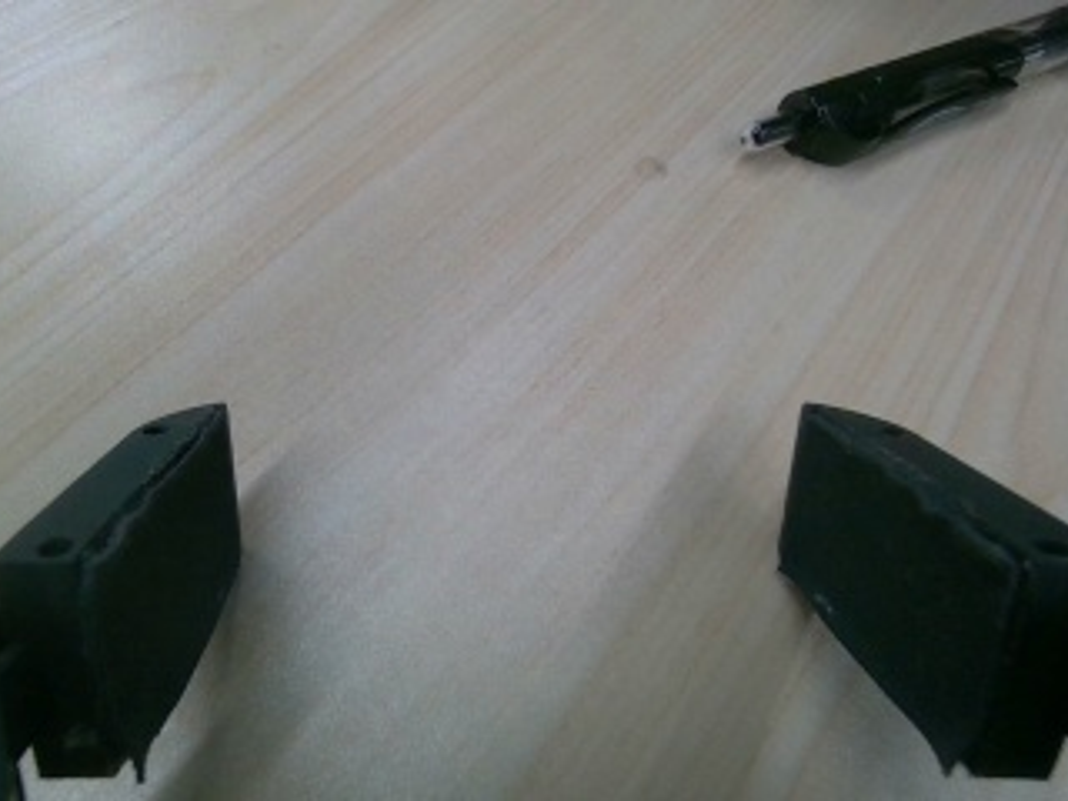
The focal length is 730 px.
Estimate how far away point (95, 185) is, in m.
0.138
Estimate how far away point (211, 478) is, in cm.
8.4
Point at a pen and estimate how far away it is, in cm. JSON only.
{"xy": [939, 75], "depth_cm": 14.0}
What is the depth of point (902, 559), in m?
0.071
